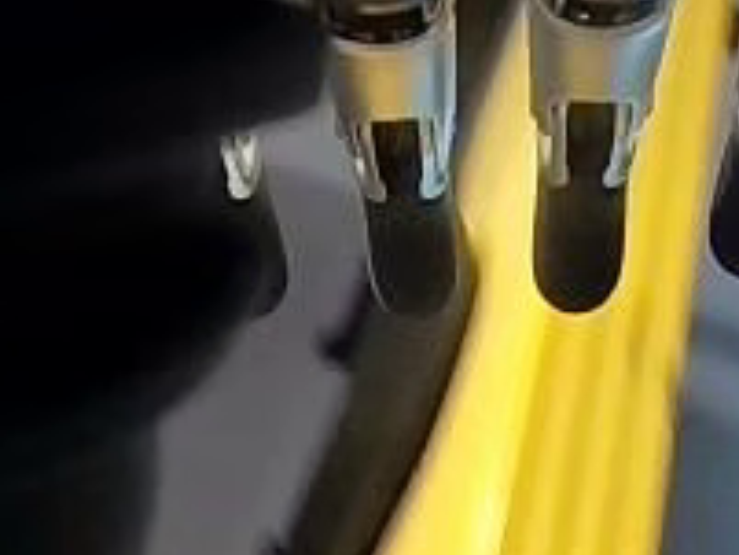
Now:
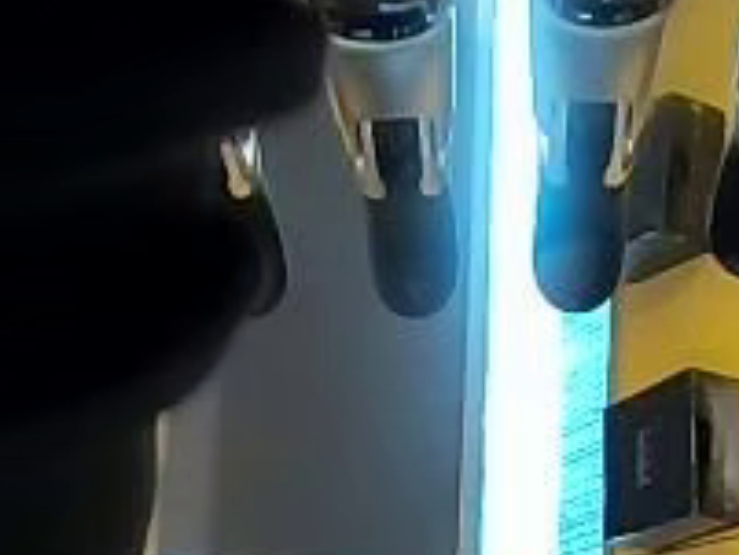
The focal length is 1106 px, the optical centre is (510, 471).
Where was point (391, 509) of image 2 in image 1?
out of view
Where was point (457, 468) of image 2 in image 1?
out of view
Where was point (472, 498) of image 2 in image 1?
out of view
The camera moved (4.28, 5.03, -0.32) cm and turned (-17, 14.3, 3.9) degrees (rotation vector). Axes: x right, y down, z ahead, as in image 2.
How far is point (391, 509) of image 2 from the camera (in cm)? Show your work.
In image 1: out of view, so can't triangulate
Depth by eye ≈ 104.7 cm
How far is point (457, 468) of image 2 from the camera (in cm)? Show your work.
In image 1: out of view, so can't triangulate
Depth by eye ≈ 109.0 cm
